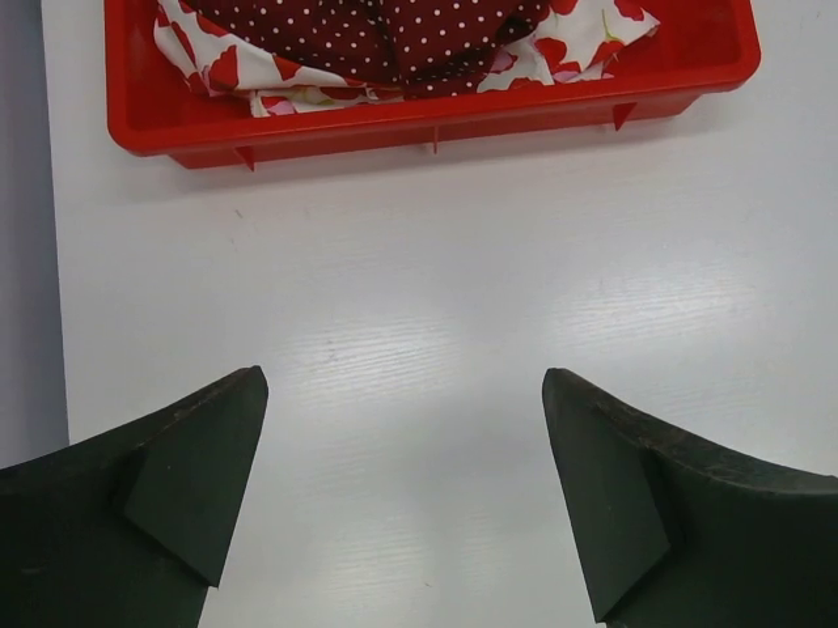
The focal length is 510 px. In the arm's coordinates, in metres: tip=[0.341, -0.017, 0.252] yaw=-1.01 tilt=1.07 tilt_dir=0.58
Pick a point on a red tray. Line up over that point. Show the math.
Red tray: at (702, 51)
Where the gripper would land: (426, 399)
Error right in the image ~ 0.205 m
Error up in the image ~ 0.249 m
Image right, in the arm's axes = (cos(yaw), sin(yaw)) = (cos(-1.01), sin(-1.01)) = (0.532, -0.847)
Image up, in the arm's axes = (-sin(yaw), cos(yaw)) = (0.847, 0.532)
Move = error right * image right + error up * image up = 0.205 * (0.532, -0.847) + 0.249 * (0.847, 0.532) = (0.320, -0.041) m
New position = tip + move = (0.341, -0.017) + (0.320, -0.041) = (0.661, -0.058) m
Distance to move = sqrt(0.320**2 + (-0.041)**2) = 0.323 m
Already lined up (within 0.02 m)? 0.323 >= 0.02, so no
